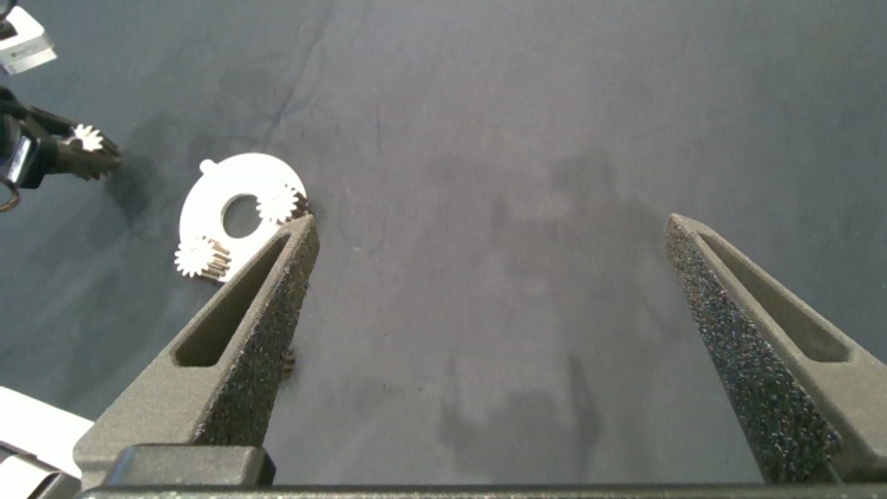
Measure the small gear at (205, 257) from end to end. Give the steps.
Actual span ≈ 4.9 cm
Opposite edges: (175, 254), (229, 260)
Span in pixels = √((229 − 175)² + (260 − 254)²) = 54 px
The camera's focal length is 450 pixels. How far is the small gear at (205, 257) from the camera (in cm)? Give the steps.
Depth = focal length × actual span / span in pixels = 450 × 4.9 / 54 = 40.8 cm
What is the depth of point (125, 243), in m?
0.481
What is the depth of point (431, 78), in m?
0.477
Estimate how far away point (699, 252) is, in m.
0.107
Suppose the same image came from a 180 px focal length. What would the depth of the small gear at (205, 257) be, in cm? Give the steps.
Depth = focal length × actual span / span in pixels = 180 × 4.9 / 54 = 16.3 cm
